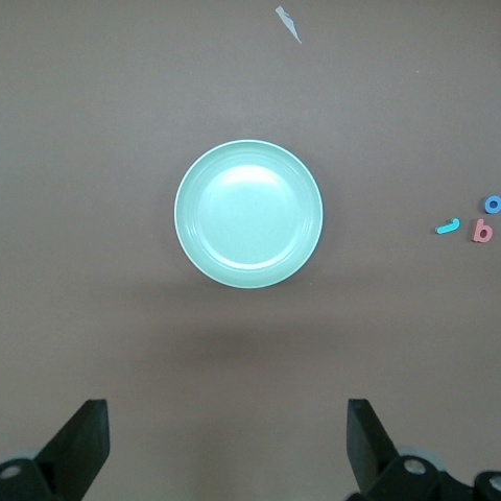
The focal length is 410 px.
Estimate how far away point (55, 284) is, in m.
0.575
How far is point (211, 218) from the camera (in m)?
0.557
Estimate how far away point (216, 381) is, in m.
0.602
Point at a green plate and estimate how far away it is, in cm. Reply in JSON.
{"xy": [247, 200], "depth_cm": 55.5}
